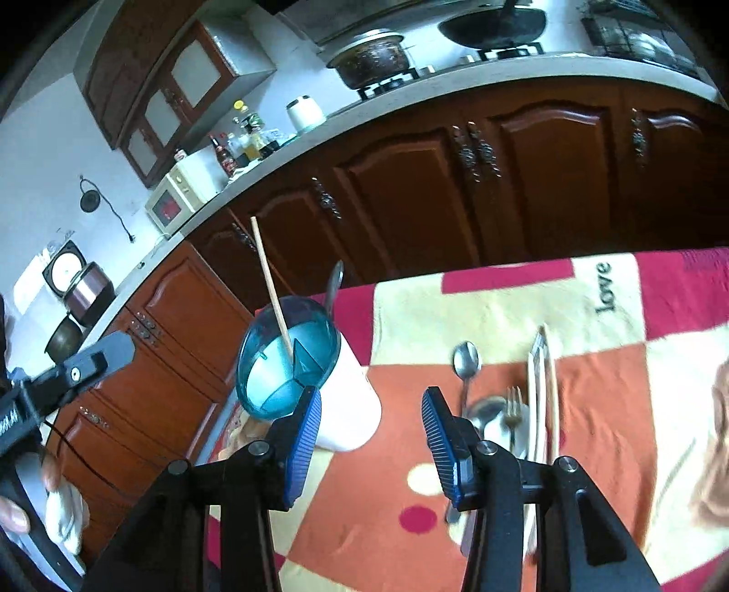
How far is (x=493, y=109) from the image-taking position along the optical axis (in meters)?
0.41

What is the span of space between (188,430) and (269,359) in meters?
1.09

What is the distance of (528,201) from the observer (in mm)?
542

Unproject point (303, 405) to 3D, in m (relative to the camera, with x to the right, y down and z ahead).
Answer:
(-0.025, 0.032, 0.105)

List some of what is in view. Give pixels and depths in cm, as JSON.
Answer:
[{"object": "fork", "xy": [514, 405], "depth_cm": 22.9}, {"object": "spoon", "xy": [466, 360], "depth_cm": 29.4}, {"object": "holder", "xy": [351, 410], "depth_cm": 25.1}]

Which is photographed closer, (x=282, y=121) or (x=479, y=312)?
(x=479, y=312)

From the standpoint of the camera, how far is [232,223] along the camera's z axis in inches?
35.35

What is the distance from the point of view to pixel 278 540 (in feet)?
0.78

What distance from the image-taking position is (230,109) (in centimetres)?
101.3

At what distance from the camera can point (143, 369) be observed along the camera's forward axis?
0.87 metres

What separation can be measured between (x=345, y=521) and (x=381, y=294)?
0.28 m

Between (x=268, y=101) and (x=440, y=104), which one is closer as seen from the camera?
(x=440, y=104)

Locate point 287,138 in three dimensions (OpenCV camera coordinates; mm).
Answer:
(-322, -750, 924)

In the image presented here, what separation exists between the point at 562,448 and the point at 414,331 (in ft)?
0.71

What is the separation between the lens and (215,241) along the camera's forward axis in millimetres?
1006

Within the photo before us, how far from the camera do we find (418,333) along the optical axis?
1.105 ft

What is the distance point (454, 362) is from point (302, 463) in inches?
9.97

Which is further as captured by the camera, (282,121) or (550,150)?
(282,121)
